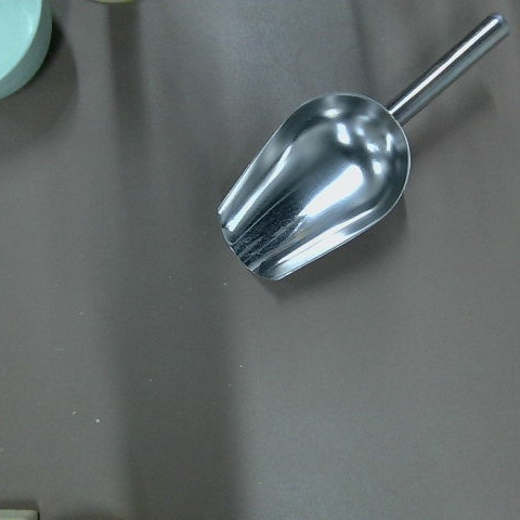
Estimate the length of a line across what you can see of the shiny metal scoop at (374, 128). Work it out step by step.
Actual span ≈ 21.8 cm
Edges: (242, 260), (471, 32)
Apparent span = sqrt((471 - 242)^2 + (260 - 32)^2) = 323 px
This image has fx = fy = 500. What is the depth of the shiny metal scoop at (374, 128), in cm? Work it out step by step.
Distance = focal length * actual span / apparent span = 500 * 21.8 / 323 = 33.7 cm
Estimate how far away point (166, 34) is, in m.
0.400
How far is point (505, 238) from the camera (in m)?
0.368
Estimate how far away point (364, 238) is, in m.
0.377
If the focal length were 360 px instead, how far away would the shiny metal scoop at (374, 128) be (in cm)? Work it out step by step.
Distance = focal length * actual span / apparent span = 360 * 21.8 / 323 = 24.3 cm
